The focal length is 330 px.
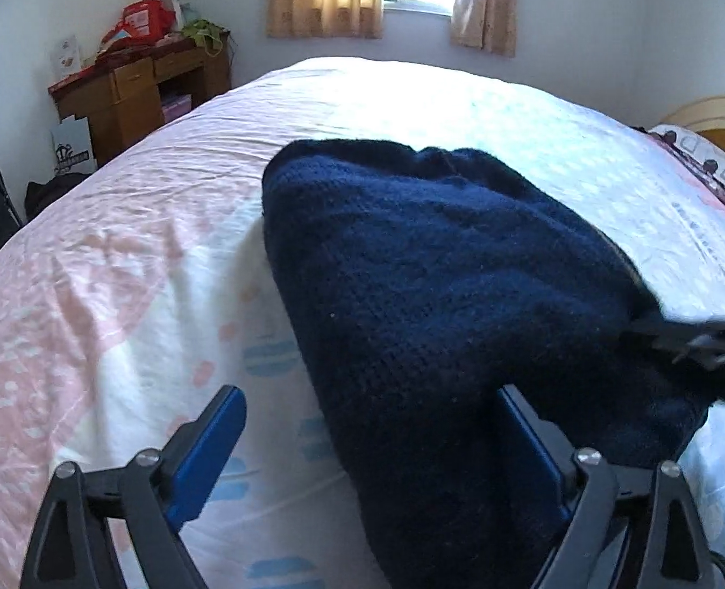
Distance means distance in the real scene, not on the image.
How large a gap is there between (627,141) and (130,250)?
45.57 inches

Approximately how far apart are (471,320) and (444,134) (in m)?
0.415

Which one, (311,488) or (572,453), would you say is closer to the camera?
(572,453)

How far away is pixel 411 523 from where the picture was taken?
0.276 feet

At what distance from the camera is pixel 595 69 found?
4.625 ft

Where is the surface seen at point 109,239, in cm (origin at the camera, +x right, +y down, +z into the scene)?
(-22.6, -5.0, 22.8)

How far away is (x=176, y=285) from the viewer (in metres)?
0.198

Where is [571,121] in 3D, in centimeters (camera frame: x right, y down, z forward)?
(57.4, -47.9, 67.7)

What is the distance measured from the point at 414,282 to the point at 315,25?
2.281m

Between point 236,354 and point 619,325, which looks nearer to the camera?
point 619,325

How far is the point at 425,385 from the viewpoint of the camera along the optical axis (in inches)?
4.00

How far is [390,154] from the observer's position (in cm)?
22.7

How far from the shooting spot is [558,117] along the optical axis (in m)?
0.675

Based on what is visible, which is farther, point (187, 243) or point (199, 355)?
point (187, 243)

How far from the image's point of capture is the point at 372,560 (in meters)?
0.102

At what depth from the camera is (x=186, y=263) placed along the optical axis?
0.214 metres

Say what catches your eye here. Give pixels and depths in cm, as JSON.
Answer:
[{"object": "navy blue knitted garment", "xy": [428, 276], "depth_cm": 14.0}, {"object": "bed sheet", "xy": [122, 276], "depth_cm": 19.9}, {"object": "wooden desk", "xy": [133, 88], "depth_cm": 109.4}]

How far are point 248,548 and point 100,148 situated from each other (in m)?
1.960
